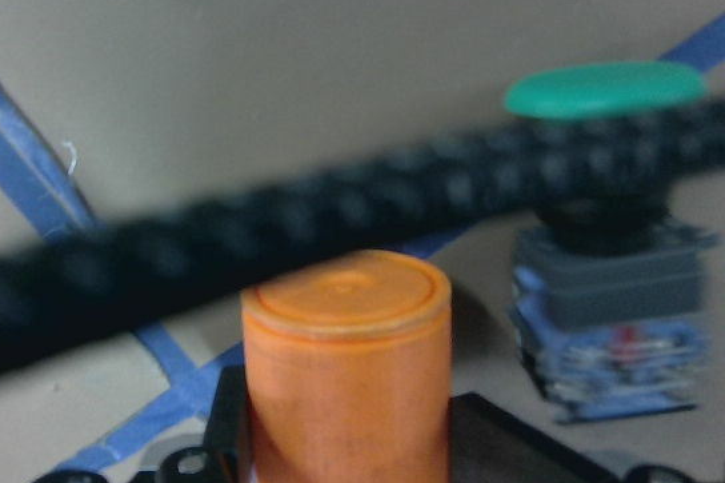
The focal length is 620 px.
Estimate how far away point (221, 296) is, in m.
0.162
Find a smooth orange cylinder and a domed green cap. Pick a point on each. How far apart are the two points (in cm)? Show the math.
Smooth orange cylinder: at (347, 335), depth ≈ 12.0 cm
Domed green cap: at (596, 90), depth ≈ 12.6 cm
Difference across the image ≈ 7.0 cm
Depth difference = 12.6 - 12.0 = 0.6 cm
Distance = √(difference across the image² + depth difference²) = √(7.0² + 0.6²) = 7.0 cm
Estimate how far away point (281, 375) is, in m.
0.125
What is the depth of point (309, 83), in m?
0.156
